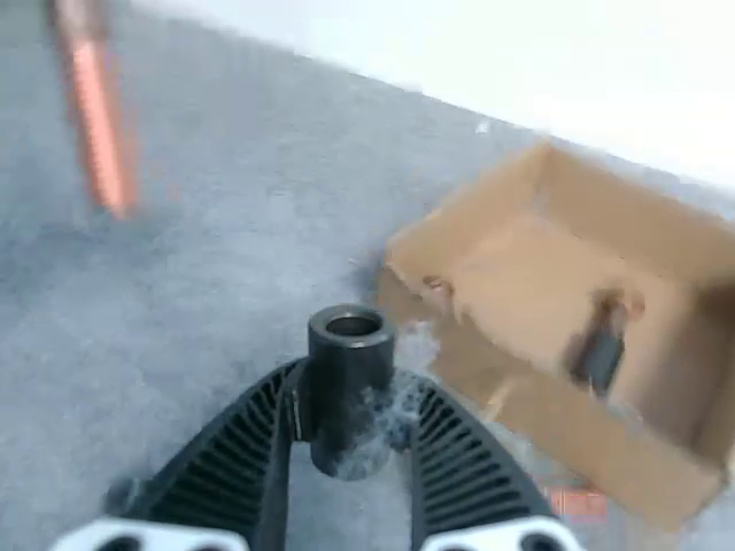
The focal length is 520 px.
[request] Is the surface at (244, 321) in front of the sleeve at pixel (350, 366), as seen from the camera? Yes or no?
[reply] No
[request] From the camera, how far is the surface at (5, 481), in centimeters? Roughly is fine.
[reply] Approximately 20 cm
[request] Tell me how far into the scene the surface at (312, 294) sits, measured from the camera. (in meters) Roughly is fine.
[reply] Approximately 0.28 m
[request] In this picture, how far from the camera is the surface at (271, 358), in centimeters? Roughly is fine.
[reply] Approximately 25 cm
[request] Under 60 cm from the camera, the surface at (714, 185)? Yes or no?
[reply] Yes
